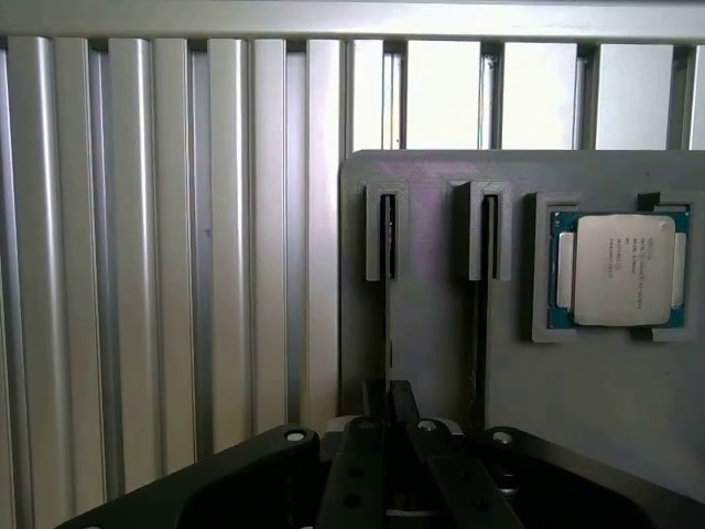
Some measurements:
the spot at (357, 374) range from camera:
18.0 cm
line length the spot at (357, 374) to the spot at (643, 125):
15.8 cm
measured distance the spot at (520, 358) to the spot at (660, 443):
7.1 cm
